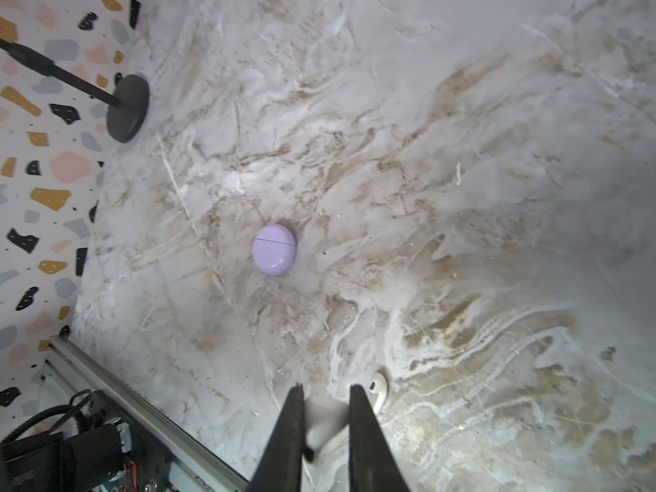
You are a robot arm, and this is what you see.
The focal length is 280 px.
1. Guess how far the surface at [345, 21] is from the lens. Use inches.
11.7 inches
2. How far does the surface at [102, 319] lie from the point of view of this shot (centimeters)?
46.2 centimeters
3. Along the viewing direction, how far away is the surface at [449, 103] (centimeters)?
23.5 centimeters
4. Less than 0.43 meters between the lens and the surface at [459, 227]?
yes
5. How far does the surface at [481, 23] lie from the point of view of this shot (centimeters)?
23.1 centimeters
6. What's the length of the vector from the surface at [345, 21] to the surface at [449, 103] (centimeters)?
15.6 centimeters
